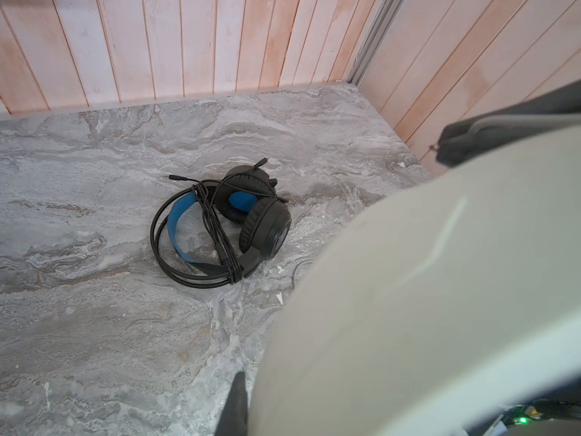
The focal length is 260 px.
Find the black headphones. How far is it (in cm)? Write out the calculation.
Pixel: (243, 197)
Edge pixels: (150, 238), (289, 214)
Size in the image = √((289 - 150)² + (238 - 214)²) = 141 px
Actual size ≈ 23.4 cm
Depth = focal length × actual size / size in the image = 260 × 23.4 / 141 = 43.1 cm
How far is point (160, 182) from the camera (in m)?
0.488
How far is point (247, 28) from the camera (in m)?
0.593
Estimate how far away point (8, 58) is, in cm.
44.7
